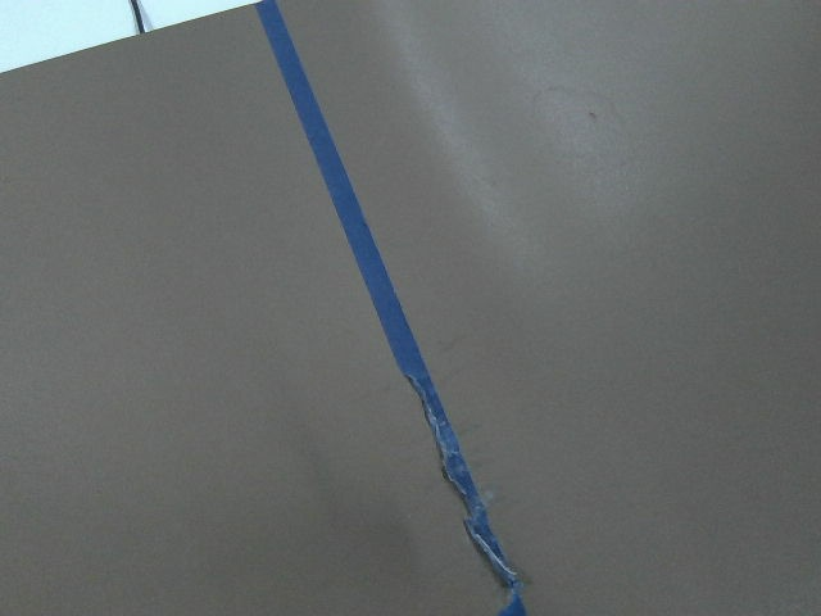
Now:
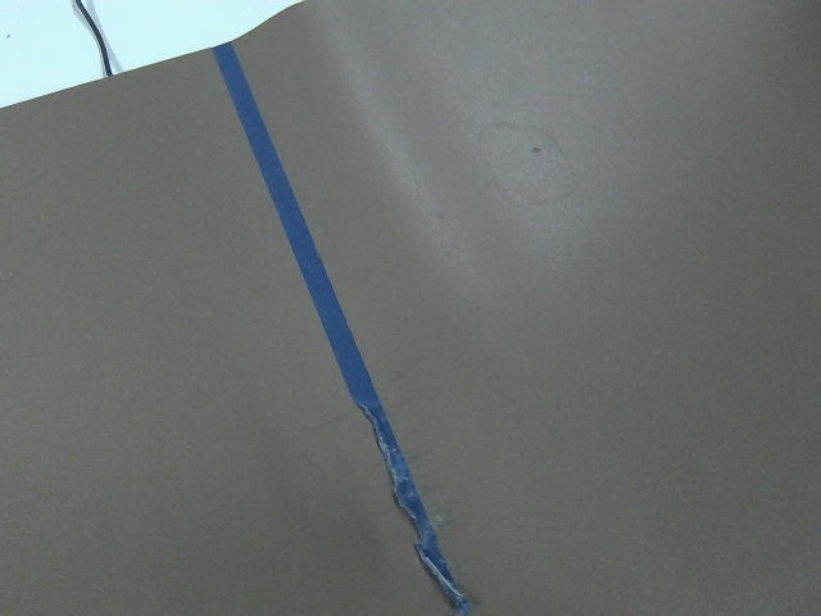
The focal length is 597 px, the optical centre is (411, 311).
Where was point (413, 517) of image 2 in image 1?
[463, 492]
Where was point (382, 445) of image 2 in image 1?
[431, 418]
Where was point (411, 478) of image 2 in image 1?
[460, 452]
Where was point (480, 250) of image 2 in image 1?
[533, 219]
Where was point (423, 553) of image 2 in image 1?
[474, 530]
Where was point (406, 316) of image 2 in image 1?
[455, 285]
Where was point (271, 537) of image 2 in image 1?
[315, 508]
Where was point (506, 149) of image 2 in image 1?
[560, 114]
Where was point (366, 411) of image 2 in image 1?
[414, 382]
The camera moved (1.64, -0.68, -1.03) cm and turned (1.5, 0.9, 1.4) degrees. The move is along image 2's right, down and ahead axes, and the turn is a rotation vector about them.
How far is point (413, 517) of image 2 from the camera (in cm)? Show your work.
Match in image 1: (463, 492)
Lens distortion: small
Without the rotation = (463, 492) rotated by (-1.5, -0.9, -1.4) degrees = (459, 508)
Shift in x = 459 - 413 = 46 px
Pixels from centre = 459 - 411 = 48 px
Depth = (focal length · move right - pixels from centre · move ahead) / shift = (597 · 1.64 - 48 · (-1.03)) / 46 = (979.08 - (-49.44)) / 46 = 1028.52 / 46 = 22.4 cm
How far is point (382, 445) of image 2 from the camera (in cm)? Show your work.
Match in image 1: (431, 418)
Lens distortion: small
Without the rotation = (431, 418) rotated by (-1.5, -0.9, -1.4) degrees = (425, 434)
Shift in x = 425 - 382 = 43 px
Pixels from centre = 425 - 411 = 14 px
Depth = (focal length · move right - pixels from centre · move ahead) / shift = (597 · 1.64 - 14 · (-1.03)) / 43 = (979.08 - (-14.42)) / 43 = 993.5 / 43 = 23.1 cm
